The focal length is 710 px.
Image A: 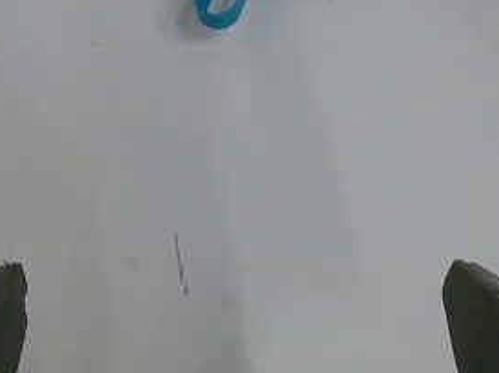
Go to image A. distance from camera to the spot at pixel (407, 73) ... 0.302 m
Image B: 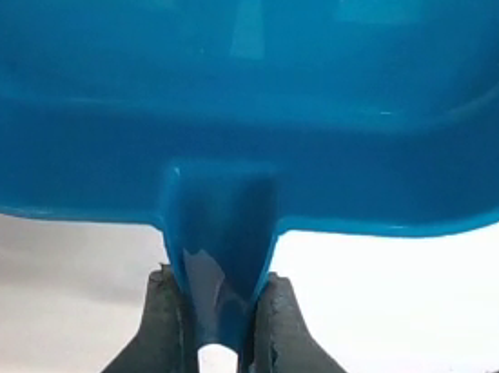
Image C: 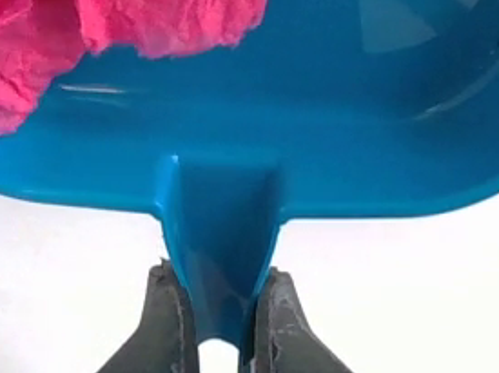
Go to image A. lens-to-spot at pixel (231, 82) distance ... 0.303 m
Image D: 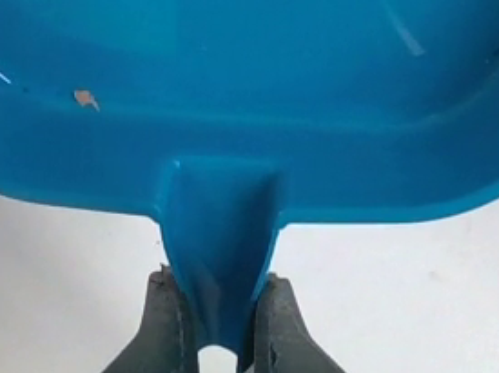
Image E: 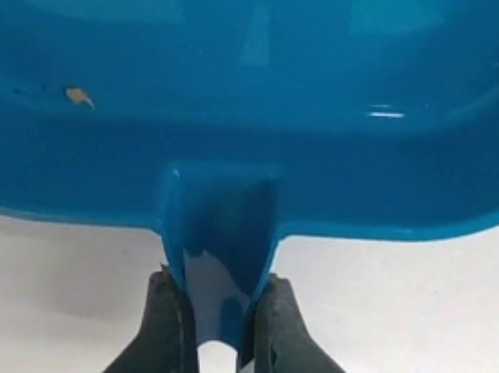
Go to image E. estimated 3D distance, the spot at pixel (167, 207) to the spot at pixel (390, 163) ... 0.039 m
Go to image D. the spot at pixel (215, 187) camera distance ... 0.125 m
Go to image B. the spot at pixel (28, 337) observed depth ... 0.216 m
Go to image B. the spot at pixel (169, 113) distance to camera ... 0.131 m
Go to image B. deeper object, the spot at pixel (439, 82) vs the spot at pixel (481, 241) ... the spot at pixel (481, 241)
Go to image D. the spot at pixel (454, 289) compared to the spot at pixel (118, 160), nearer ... the spot at pixel (118, 160)
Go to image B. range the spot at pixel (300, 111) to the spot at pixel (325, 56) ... 0.011 m
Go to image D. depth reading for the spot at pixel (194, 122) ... 0.133 m
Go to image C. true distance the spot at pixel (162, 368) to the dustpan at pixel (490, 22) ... 0.079 m
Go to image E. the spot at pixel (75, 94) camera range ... 0.130 m
